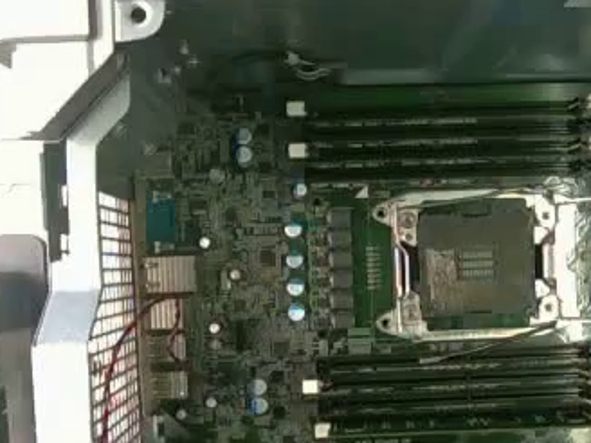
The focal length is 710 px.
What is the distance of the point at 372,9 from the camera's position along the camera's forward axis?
9.30 inches

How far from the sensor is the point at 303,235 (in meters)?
0.36

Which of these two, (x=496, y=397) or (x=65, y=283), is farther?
(x=496, y=397)

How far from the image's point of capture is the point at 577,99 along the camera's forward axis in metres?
0.35

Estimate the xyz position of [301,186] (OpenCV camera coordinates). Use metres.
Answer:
(0.004, -0.017, 0.353)

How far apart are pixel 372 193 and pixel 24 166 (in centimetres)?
18.3

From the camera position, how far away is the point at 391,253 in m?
0.36

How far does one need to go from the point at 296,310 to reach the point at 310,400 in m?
0.05

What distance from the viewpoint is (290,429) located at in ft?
1.16

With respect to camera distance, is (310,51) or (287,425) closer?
(310,51)

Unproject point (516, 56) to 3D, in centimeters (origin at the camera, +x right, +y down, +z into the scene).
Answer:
(9.9, -7.3, 31.8)

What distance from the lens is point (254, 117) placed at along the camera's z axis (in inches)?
14.26

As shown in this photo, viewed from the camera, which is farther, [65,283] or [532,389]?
[532,389]

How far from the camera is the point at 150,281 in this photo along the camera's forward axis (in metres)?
0.33

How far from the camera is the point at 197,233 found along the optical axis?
0.36 m

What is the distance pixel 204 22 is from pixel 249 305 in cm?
16.0

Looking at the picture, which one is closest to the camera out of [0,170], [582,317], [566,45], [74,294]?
[74,294]

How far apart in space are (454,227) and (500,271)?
3.2cm

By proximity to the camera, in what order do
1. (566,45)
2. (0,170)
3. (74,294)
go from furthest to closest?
(0,170), (566,45), (74,294)

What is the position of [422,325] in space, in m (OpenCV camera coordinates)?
(0.064, 0.052, 0.352)

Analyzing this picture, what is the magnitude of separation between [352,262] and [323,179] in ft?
0.14

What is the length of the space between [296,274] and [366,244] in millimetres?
38

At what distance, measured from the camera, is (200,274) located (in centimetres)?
35.9
